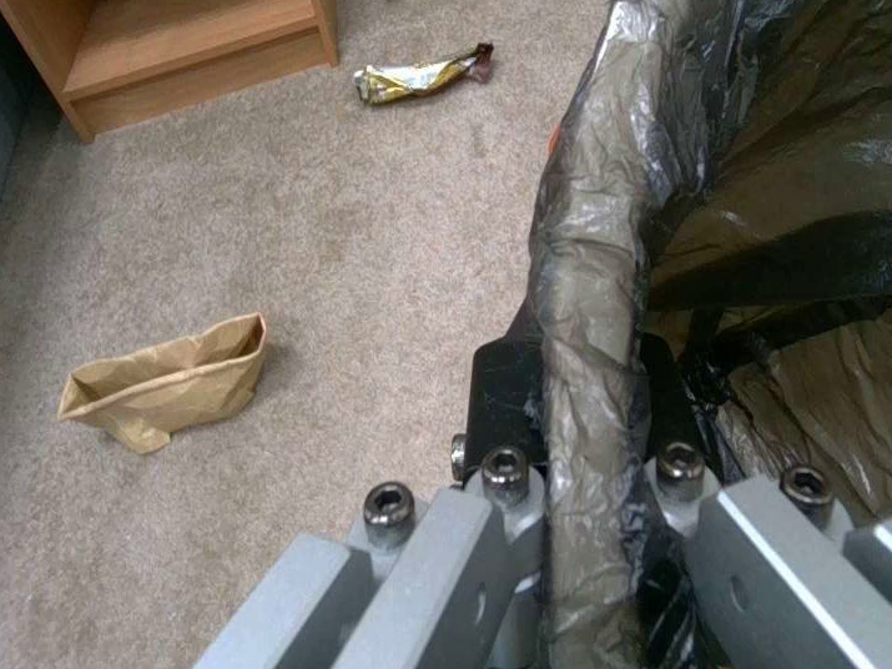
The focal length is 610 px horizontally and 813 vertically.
1. Say the depth of the gold wrapper at <379, 83>. Roughly is fine.
About 919 millimeters.
2. How long is the brown paper bag at <172, 386>, as best you can tell? Roughly is fine.
It comes to about 195 millimeters.
3. What distance separates the brown paper bag at <172, 386> from the camera? Roughly is fine.
The camera is 642 millimeters from the brown paper bag at <172, 386>.
4. I need the actual distance from the gold wrapper at <379, 83> to the brown paper bag at <172, 386>, not the on-screen one. Roughly is fine.
Approximately 444 millimeters.
